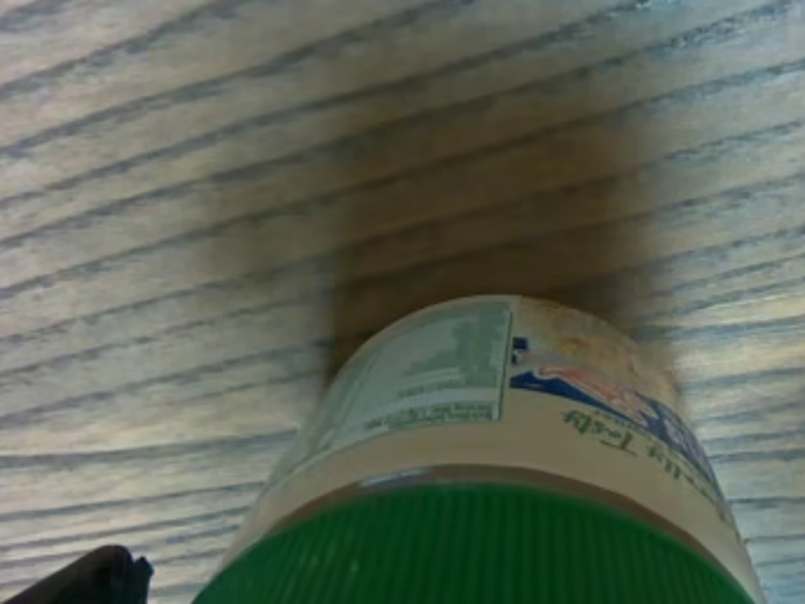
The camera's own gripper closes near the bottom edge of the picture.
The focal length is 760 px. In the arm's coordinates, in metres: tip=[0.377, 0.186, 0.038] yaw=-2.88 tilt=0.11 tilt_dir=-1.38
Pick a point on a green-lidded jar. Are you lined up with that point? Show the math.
Green-lidded jar: at (487, 584)
Where the gripper would land: (514, 431)
Gap right in the image ~ -0.002 m
Gap up in the image ~ 0.023 m, ignoring height (the point only appears below the landing spot because of the viewpoint)
Image right, in the arm's axes = (cos(yaw), sin(yaw)) = (cos(-2.88), sin(-2.88)) = (-0.966, -0.259)
Image up, in the arm's axes = (-sin(yaw), cos(yaw)) = (0.259, -0.966)
Move = gap right * image right + gap up * image up = -0.002 * (-0.966, -0.259) + 0.023 * (0.259, -0.966) = (0.008, -0.022) m
Goal = tip + move = (0.377, 0.186) + (0.008, -0.022) = (0.385, 0.164) m
Length of the move = sqrt(0.008**2 + (-0.022)**2) = 0.023 m
Lined up (within 0.02 m)? 0.023 >= 0.02, so no
